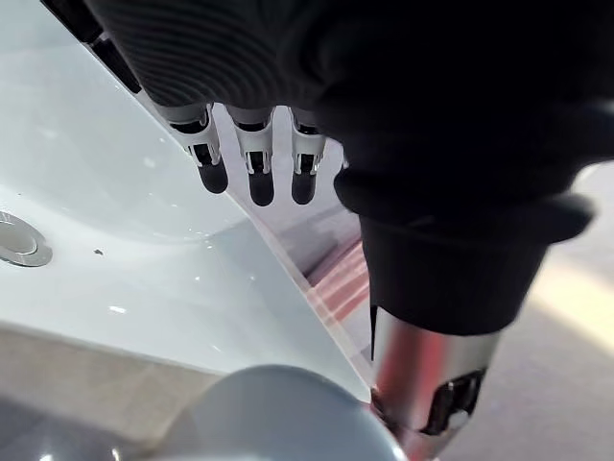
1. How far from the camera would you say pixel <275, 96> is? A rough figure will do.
Looks like 7 centimetres.
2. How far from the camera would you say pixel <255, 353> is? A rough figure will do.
Looks like 30 centimetres.
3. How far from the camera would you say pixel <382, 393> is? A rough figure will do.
Looks like 9 centimetres.
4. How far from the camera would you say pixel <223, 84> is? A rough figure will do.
Looks like 7 centimetres.
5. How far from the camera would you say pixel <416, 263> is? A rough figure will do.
Looks like 6 centimetres.
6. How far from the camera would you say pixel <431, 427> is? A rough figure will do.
Looks like 9 centimetres.
